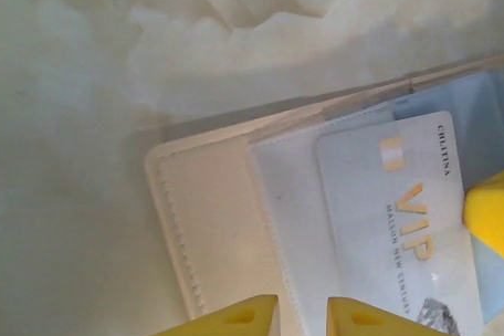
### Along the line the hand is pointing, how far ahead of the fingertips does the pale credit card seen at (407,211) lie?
5.6 cm

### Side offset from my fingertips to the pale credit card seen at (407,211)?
Right 3.5 cm

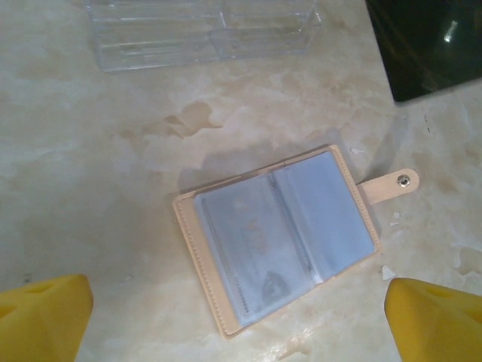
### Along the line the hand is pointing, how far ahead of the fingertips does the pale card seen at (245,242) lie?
10.7 cm

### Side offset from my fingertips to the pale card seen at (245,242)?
Right 0.5 cm

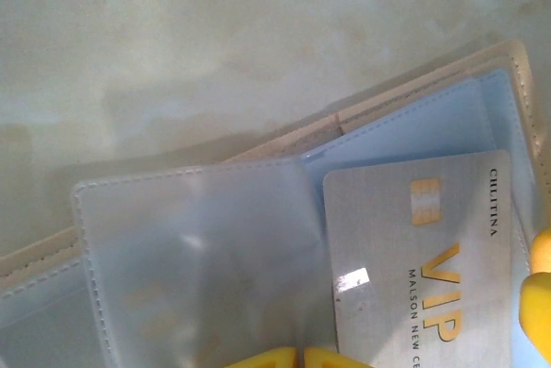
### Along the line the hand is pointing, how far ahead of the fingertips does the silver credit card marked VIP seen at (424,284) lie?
1.3 cm

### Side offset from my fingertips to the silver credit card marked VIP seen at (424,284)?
Right 3.3 cm

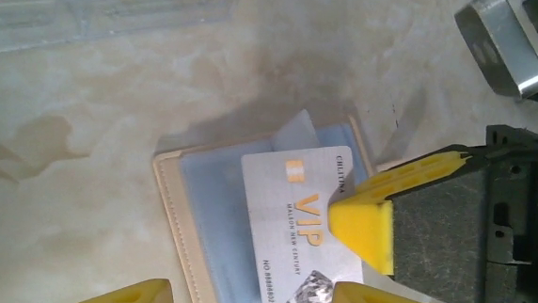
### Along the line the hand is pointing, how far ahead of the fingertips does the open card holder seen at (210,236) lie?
10.3 cm

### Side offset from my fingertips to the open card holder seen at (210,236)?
Left 2.4 cm

